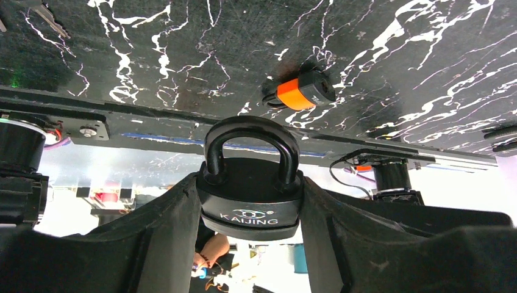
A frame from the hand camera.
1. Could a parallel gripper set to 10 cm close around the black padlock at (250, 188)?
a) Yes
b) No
a)
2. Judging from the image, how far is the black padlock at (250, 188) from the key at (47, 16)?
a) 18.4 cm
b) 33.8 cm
a)
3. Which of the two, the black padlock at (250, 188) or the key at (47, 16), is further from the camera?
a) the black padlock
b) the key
b)
